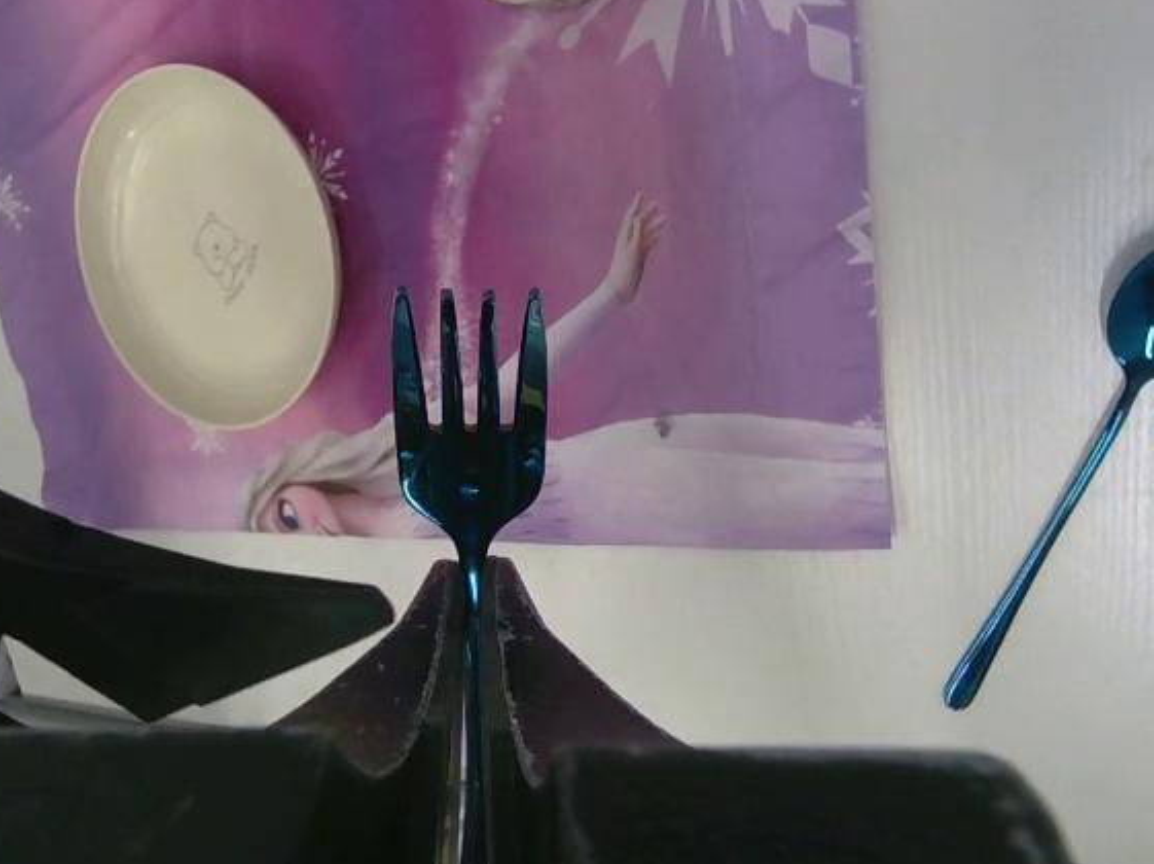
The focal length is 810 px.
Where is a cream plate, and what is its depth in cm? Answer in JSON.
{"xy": [208, 245], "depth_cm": 47.2}
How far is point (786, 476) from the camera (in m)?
0.356
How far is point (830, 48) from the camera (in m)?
0.303
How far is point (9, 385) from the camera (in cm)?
61.1
